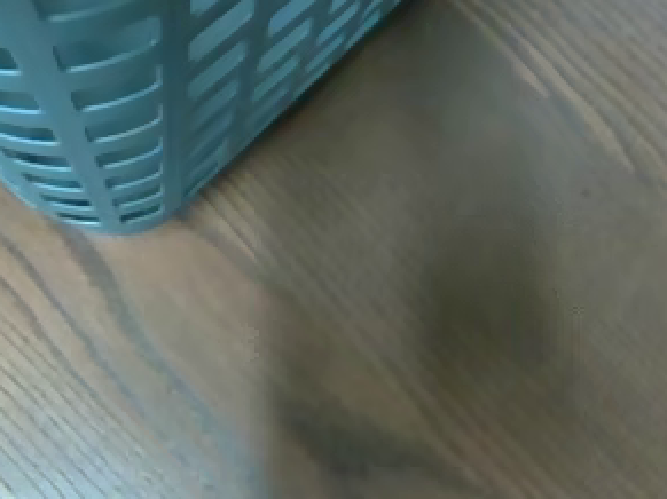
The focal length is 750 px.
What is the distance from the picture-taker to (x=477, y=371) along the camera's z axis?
1.155ft

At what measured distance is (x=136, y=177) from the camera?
25.5 cm

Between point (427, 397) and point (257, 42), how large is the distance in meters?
0.186

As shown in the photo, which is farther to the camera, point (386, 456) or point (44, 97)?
point (386, 456)

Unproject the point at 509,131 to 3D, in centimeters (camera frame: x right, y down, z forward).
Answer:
(9.1, -6.1, 39.8)

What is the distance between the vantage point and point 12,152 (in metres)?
0.233

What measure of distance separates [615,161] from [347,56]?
152 mm

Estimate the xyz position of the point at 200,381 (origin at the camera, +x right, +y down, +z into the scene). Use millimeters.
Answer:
(-60, 59, 330)

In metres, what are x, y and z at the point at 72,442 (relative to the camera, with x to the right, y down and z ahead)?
(-0.113, 0.084, 0.312)

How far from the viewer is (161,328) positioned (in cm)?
33.5

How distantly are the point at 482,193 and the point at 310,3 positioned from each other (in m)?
0.170

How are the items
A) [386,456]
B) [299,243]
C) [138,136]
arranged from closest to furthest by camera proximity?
[138,136]
[386,456]
[299,243]

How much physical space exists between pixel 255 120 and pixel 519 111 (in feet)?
0.536

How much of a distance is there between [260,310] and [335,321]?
36 mm

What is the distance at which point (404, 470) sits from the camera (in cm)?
33.1

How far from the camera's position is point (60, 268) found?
0.337m

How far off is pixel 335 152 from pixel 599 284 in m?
0.147

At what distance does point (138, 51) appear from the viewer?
6.95 inches

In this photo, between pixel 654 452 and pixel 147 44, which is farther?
pixel 654 452

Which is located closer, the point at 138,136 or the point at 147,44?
the point at 147,44

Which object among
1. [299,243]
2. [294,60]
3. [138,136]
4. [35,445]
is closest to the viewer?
[138,136]

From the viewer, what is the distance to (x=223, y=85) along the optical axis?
239 mm

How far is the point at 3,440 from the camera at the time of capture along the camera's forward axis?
308mm
